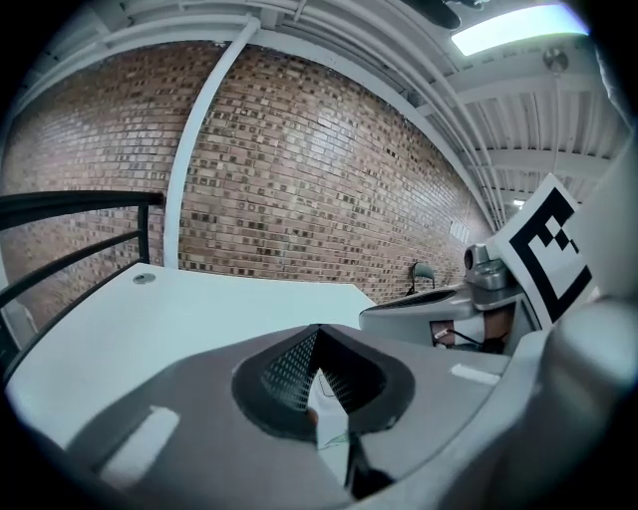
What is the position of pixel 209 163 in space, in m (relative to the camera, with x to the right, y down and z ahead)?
(-0.720, -0.587, 0.767)

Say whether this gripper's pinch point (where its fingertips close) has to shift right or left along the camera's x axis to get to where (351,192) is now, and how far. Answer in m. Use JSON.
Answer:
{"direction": "right", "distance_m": 0.256}

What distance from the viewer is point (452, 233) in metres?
2.10

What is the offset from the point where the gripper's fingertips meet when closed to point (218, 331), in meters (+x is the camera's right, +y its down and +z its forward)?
(-0.205, 0.099, 0.131)

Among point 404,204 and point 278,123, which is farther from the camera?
point 404,204

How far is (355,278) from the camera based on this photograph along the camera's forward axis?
1.49 metres

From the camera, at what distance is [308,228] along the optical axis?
115.7cm

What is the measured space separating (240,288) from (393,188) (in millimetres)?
1553

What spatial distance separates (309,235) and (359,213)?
1.625 feet

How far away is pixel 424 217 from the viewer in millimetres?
1661

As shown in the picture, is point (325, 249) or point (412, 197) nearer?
point (325, 249)

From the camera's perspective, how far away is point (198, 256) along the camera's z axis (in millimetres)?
901

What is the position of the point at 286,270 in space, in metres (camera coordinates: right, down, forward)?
(-0.269, 0.138, 1.186)

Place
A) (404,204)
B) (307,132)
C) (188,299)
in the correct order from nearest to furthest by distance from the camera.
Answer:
(188,299) → (307,132) → (404,204)

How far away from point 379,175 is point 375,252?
2.467 ft

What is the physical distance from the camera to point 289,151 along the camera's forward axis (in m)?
0.94

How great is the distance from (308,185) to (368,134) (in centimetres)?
75.5

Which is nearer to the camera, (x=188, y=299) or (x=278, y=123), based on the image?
(x=188, y=299)

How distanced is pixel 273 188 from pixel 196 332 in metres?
0.97

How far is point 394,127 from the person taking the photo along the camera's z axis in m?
1.16

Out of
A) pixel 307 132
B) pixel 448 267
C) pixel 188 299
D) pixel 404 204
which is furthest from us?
pixel 448 267

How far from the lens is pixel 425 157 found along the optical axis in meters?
1.42

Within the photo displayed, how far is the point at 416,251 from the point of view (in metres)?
1.77

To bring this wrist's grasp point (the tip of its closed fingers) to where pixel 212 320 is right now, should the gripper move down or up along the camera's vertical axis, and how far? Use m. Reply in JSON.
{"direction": "down", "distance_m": 0.087}

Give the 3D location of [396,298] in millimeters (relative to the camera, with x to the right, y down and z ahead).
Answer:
(1043, 619, 1887)

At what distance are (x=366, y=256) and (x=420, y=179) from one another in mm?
1145

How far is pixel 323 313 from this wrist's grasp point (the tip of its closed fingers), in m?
0.30
